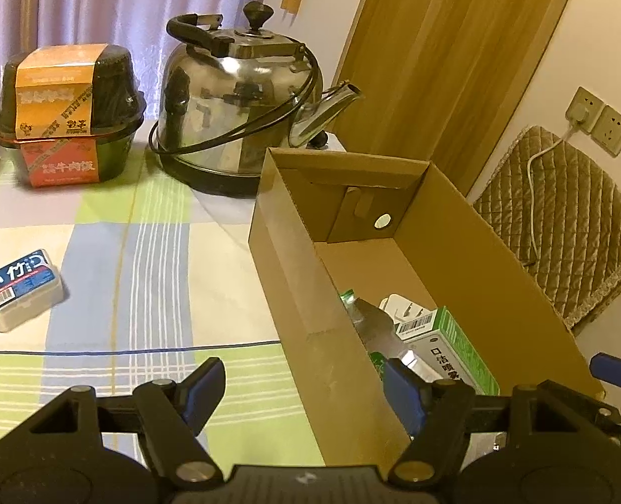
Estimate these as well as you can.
dist the tablecloth at pixel (153, 255) to the spot at (515, 215)? Use cm. Roughly is fine. Number only. Answer: 75
How far is the tablecloth at pixel (153, 255) from where the picture was taken? Use cm. Roughly is fine. Number only. Answer: 38
How far is the small tin at pixel (23, 289) from the spot at (211, 17)? Use cm. Roughly is fine. Number only. Answer: 42
As seen in the photo, which lies farther from the camera: the spot at (207, 17) or the small tin at pixel (23, 289)? Answer: spot at (207, 17)
